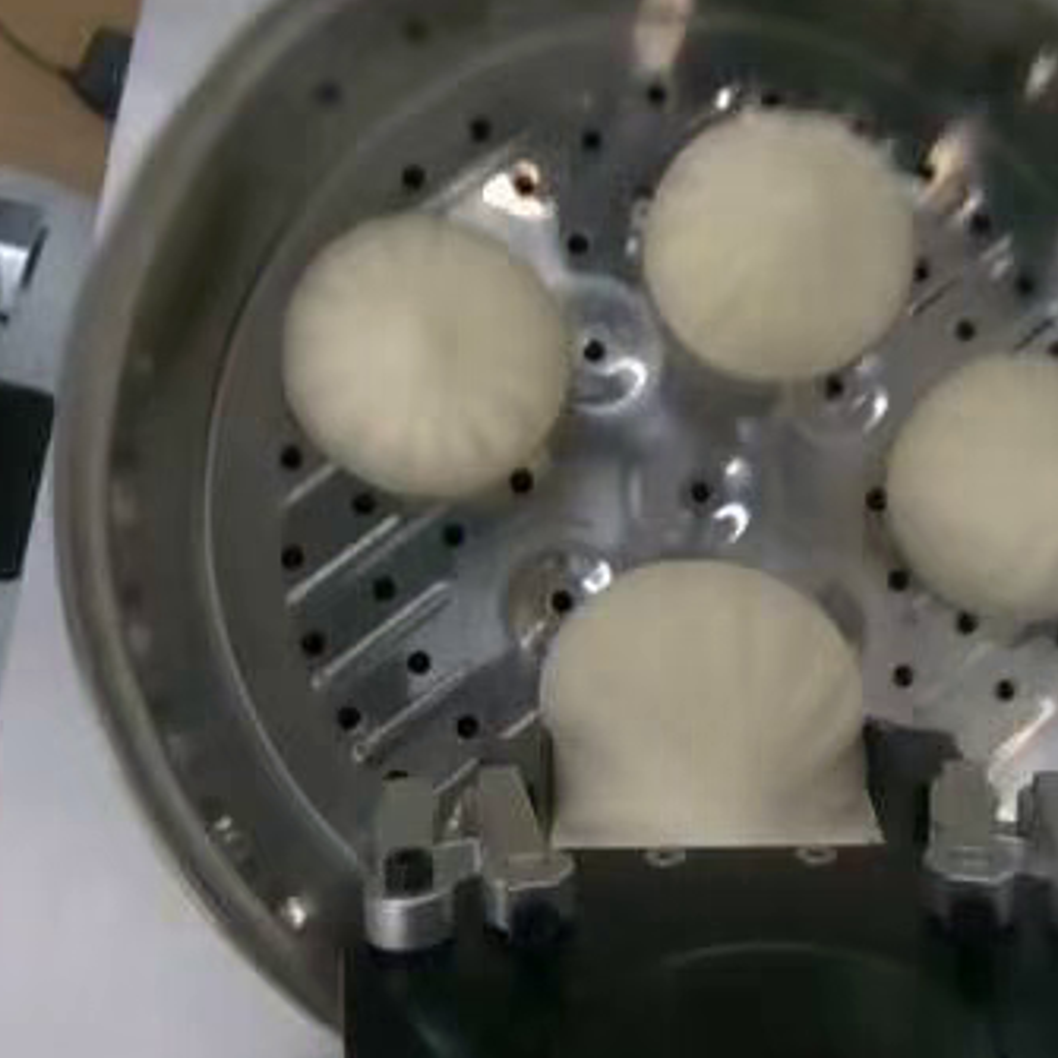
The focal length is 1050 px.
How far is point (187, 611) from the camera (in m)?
0.269
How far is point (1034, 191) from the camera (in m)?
0.299
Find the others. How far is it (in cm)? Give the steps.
Pixel: (424, 355)
Endpoints: (288, 304), (561, 413)
Apparent size = √((561 − 288)² + (413 − 304)²) = 294 px
Physical size ≈ 7.3 cm
Depth = focal length × physical size ÷ apparent size = 1050 × 7.3 ÷ 294 = 26.1 cm
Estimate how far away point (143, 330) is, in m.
0.240
